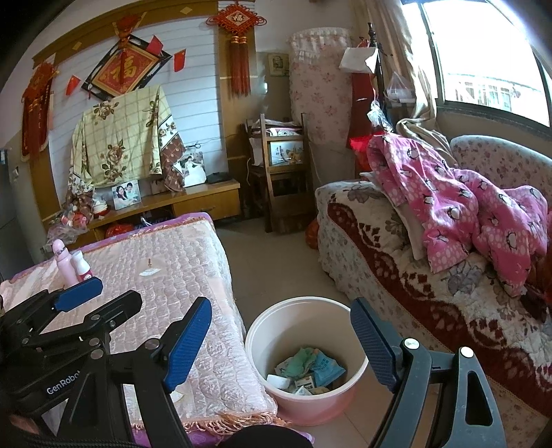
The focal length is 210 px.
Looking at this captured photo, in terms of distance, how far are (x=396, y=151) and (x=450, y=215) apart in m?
0.28

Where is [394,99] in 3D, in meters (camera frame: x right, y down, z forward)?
(0.774, -0.966, 1.012)

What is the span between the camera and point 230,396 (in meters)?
0.23

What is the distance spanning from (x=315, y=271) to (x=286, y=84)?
174.5cm

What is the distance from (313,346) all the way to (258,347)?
8.03 inches

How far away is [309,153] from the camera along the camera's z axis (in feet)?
4.96

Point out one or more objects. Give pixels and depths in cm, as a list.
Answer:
- wrappers [306, 369]: 51.1 cm

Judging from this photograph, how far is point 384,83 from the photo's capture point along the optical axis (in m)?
1.03

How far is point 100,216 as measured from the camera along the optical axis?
1.22m

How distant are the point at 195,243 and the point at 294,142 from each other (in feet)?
3.90

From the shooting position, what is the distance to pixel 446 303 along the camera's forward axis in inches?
15.83

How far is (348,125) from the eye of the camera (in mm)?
1411

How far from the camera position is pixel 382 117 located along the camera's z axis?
100.9 centimetres

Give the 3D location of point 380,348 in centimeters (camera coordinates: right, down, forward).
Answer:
(4.4, 4.5, 7.6)

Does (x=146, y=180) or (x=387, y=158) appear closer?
(x=387, y=158)

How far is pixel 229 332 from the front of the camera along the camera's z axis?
13.46 inches

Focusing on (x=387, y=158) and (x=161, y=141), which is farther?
(x=161, y=141)

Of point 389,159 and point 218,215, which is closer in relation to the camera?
point 389,159
